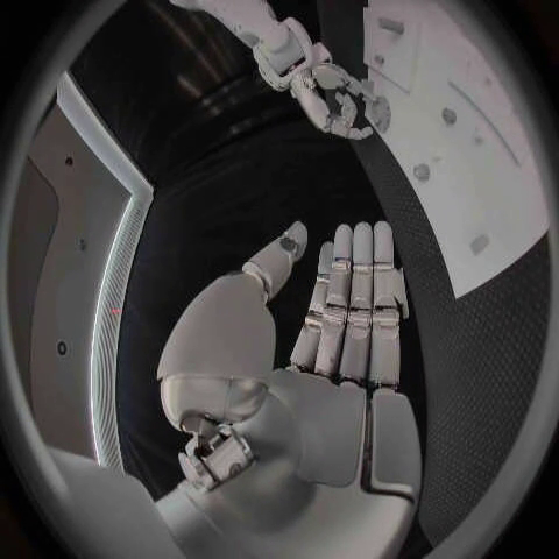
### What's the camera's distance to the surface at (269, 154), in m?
~0.998 m

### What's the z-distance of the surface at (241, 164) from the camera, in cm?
~106.7 cm

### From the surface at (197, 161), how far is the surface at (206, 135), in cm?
~30.1 cm

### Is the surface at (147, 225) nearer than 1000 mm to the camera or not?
No

